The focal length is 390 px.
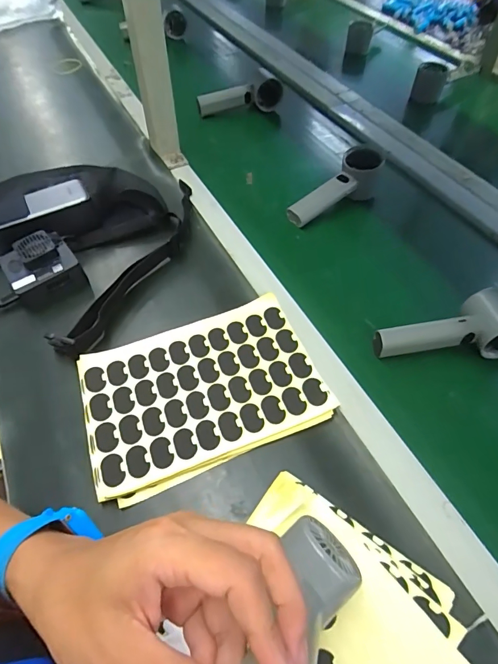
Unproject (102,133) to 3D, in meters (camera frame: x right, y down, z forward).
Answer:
(-0.262, -0.356, 0.701)

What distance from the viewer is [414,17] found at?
1043 millimetres

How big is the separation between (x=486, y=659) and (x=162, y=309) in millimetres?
416

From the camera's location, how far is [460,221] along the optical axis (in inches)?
21.58

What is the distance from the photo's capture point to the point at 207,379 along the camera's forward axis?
39.8 centimetres

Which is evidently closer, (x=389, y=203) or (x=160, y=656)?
(x=160, y=656)

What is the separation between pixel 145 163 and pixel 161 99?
0.10m

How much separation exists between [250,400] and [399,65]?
106.6 cm

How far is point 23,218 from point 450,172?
2.022ft

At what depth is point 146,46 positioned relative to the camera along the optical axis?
48.7 centimetres

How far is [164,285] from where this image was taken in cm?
49.7

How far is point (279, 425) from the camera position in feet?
1.21

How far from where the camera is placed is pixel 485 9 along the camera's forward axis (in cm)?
97.1

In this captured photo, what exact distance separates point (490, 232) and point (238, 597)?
1.828 feet

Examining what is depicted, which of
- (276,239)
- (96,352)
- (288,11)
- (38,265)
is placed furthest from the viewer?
(288,11)

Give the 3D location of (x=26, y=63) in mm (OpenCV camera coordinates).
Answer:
(-530, -638, 932)

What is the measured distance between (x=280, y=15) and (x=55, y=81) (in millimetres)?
675

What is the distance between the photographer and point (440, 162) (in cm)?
62.9

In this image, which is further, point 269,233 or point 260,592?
point 269,233

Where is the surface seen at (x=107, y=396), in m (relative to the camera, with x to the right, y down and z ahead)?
(-0.141, 0.064, 0.390)

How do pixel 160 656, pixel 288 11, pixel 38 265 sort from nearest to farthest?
pixel 160 656 < pixel 38 265 < pixel 288 11

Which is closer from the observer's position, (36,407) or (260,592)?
(260,592)

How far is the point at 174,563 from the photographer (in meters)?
0.16
